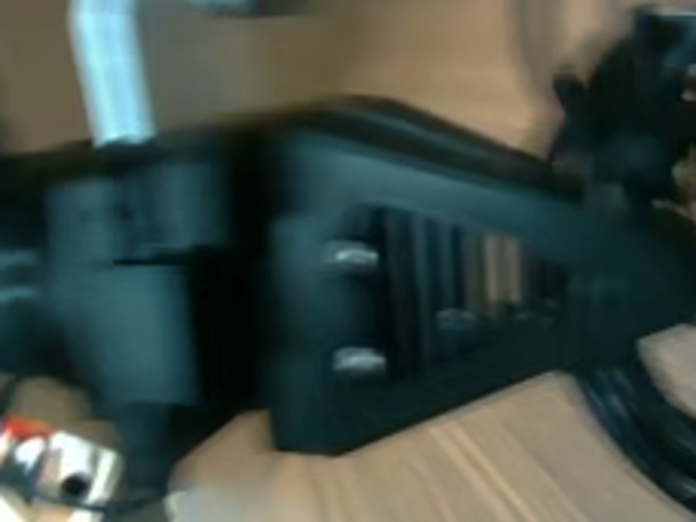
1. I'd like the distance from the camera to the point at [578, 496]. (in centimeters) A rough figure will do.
Looks like 35 centimeters.
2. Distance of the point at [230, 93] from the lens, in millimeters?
Somewhere near 205 millimeters.
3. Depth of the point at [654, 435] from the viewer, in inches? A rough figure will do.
Estimated at 7 inches.
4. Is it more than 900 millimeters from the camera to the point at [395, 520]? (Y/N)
N
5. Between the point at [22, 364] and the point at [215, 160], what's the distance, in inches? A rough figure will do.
Close to 3 inches.
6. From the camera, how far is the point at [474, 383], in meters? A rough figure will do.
About 0.19 meters.
